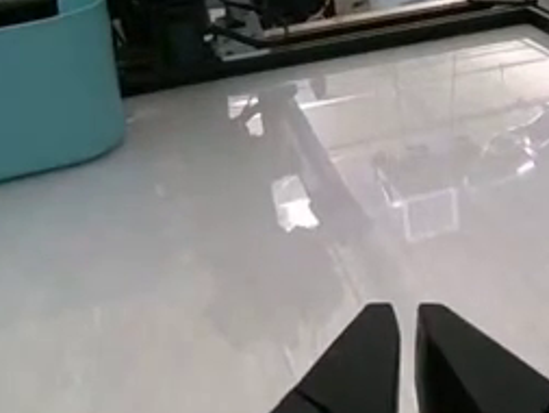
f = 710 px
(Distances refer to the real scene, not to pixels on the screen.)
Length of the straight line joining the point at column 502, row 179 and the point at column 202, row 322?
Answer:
~0.206 m
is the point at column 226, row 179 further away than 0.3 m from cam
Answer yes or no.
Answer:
Yes
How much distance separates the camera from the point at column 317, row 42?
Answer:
~0.734 m
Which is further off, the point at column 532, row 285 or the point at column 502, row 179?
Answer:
The point at column 502, row 179
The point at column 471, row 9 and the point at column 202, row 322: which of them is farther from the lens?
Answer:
The point at column 471, row 9
